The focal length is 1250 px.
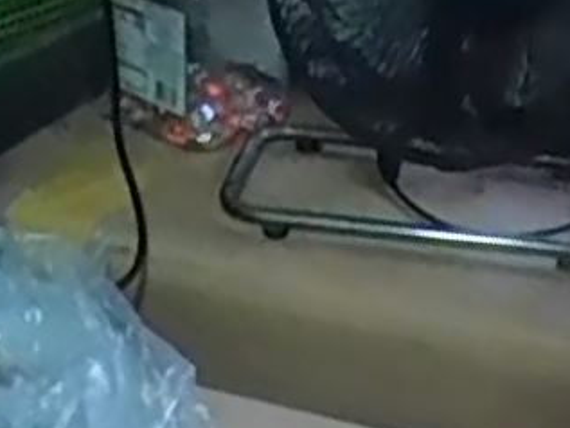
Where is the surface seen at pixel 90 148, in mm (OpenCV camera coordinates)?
(-143, -49, 943)

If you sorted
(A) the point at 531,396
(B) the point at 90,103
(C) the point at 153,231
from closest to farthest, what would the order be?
(A) the point at 531,396
(C) the point at 153,231
(B) the point at 90,103

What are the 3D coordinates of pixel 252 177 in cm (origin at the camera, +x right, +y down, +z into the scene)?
(-2.4, -2.8, 96.2)

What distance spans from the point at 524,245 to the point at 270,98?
0.278 m

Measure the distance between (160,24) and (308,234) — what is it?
0.697 ft

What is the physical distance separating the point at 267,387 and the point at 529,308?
0.192 m

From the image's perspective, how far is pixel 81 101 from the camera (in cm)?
98.8

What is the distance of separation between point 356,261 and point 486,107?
0.156 meters

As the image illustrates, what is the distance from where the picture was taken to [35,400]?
560 mm

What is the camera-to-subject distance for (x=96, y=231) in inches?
34.99

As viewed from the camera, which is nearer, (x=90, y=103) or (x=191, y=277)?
(x=191, y=277)

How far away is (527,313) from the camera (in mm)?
791

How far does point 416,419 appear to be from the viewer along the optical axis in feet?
2.761

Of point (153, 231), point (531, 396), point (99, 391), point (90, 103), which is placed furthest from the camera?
point (90, 103)

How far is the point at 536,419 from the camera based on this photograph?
810 mm

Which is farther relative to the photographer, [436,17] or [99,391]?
[436,17]

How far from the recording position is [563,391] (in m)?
0.790

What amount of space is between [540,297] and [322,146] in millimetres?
261

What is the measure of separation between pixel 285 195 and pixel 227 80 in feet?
0.477

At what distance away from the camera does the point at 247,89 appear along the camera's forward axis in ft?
3.501

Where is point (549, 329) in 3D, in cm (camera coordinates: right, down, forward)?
(16.6, 7.4, 78.4)

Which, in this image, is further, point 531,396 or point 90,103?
point 90,103

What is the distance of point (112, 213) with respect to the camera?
895 millimetres
